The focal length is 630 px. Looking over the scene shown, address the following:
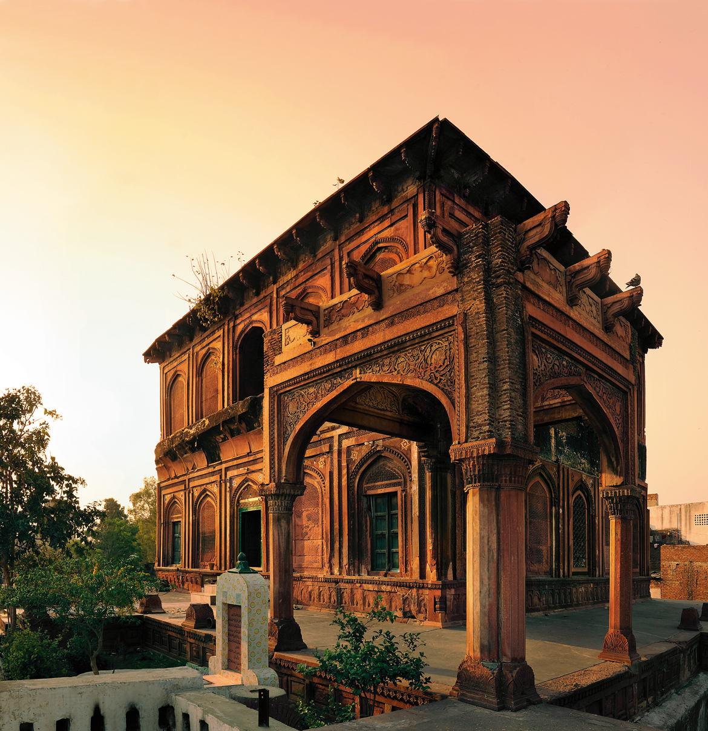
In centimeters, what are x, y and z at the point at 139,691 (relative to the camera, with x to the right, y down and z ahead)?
(-199, 303, 582)

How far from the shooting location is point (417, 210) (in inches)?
508

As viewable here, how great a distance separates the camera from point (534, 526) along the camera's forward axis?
15.1m

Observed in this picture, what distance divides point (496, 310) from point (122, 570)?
9.97 meters

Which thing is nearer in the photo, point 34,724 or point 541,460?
point 34,724

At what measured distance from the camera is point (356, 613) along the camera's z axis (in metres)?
13.6

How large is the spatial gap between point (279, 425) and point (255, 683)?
391 centimetres

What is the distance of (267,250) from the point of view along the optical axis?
57.9 ft

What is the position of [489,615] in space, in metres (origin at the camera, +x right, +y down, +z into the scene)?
(1.36, 2.52, 6.33)

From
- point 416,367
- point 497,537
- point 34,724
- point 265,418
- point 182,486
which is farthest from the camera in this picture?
point 182,486

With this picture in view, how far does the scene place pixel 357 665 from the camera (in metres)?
6.73

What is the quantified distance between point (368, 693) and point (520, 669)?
72.0 inches

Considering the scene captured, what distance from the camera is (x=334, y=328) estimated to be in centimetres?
935

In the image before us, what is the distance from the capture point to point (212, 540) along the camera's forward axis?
21672 mm

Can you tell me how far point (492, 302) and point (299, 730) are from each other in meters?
4.86

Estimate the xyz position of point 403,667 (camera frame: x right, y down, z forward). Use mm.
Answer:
(522, 3190, 6641)

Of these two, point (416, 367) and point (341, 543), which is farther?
point (341, 543)

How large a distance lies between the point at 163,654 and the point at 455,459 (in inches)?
406

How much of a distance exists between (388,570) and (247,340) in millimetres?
9692

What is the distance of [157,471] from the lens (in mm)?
27078

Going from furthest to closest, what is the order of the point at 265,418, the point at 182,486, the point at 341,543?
the point at 182,486 > the point at 341,543 > the point at 265,418

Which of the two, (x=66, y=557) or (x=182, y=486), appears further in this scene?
(x=182, y=486)

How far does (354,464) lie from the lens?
14.3m
